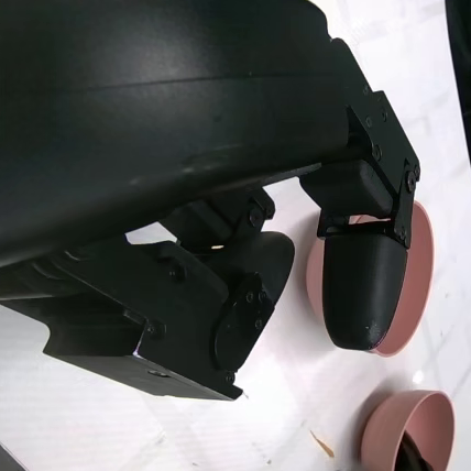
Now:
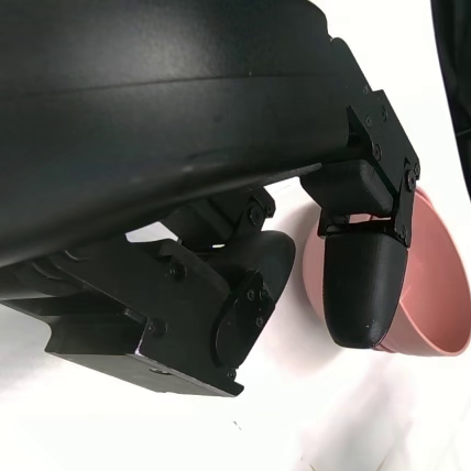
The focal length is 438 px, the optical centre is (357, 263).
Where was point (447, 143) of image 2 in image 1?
[454, 128]
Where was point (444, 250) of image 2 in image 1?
moved
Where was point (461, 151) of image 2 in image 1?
out of view
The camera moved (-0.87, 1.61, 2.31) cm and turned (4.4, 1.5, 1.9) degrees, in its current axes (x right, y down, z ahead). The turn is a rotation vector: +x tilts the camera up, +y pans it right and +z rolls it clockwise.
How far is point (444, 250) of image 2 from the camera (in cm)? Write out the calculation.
Match in image 1: it moved, so can't triangulate
Depth by eye: about 35.7 cm
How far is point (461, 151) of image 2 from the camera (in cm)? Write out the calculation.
Match in image 1: out of view, so can't triangulate
Depth by eye: about 90.5 cm
